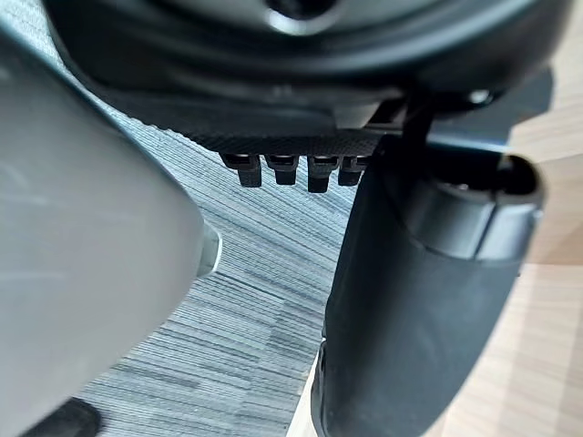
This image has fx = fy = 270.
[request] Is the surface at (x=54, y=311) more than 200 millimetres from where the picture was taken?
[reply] no
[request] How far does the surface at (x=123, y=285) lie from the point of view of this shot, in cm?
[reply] 8.4 centimetres
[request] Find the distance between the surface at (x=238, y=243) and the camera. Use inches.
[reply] 20.6 inches
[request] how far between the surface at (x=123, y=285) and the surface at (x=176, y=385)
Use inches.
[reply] 19.3 inches
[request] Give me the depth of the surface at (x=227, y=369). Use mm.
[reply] 508 millimetres
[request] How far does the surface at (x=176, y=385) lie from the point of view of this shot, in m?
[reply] 0.471 metres
